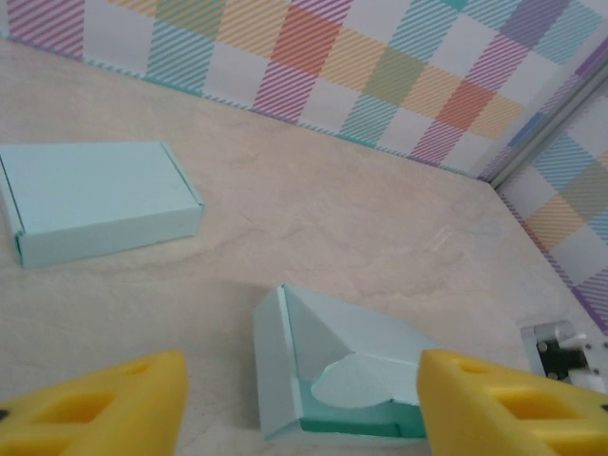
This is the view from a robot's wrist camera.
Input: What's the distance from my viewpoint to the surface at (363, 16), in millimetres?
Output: 572 mm or so.
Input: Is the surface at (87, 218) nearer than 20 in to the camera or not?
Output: yep
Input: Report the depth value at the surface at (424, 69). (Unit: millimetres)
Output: The camera is 657 mm from the surface at (424, 69).
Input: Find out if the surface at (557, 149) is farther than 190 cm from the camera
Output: nope
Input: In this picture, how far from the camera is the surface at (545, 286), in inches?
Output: About 24.7 in from the camera.
